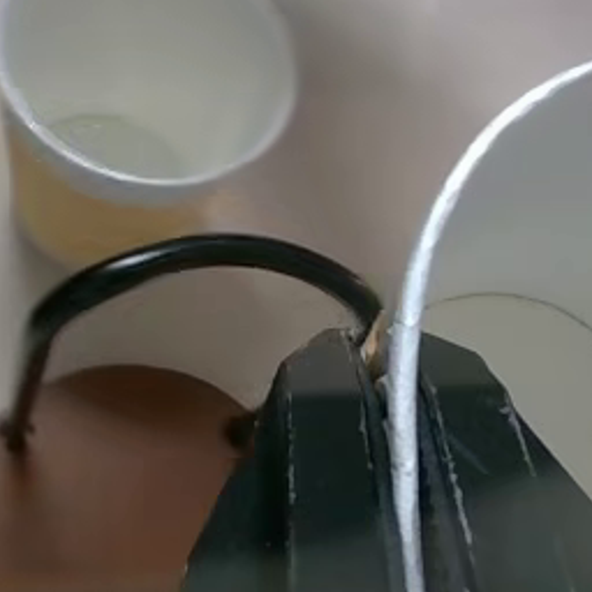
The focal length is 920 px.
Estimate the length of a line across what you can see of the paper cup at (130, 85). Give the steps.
Actual size ≈ 7.3 cm
Edges: (2, 104), (295, 62)
Size in pixels = √((295 − 2)² + (104 − 62)²) = 296 px
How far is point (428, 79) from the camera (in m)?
0.349
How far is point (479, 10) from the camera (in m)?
0.371
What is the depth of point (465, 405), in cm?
7.2
